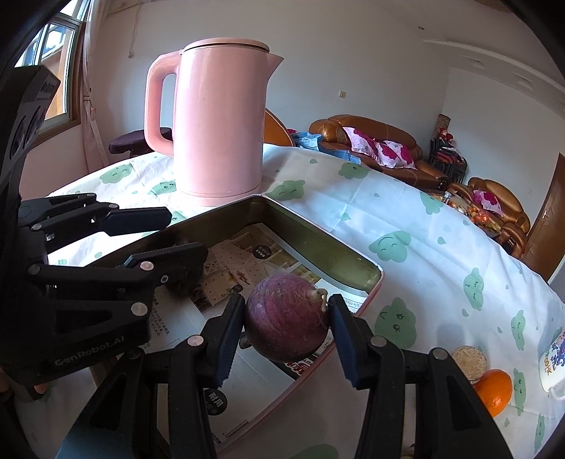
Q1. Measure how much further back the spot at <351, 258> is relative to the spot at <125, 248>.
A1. Looks like 43 mm.

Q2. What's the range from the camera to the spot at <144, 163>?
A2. I'd estimate 331 mm.

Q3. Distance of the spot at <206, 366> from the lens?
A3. I'd say 64 mm.

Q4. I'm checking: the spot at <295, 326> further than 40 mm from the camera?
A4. Yes

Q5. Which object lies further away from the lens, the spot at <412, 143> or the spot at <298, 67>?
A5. The spot at <412, 143> is the more distant one.

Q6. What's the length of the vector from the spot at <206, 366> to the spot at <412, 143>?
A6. roughly 3733 mm

